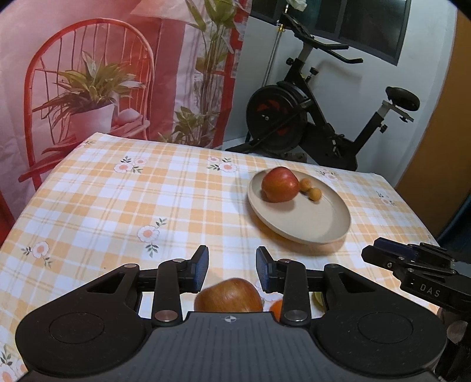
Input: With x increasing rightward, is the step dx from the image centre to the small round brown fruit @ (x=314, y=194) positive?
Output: Yes
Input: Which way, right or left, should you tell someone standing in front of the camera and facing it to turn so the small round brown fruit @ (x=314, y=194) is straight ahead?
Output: Left
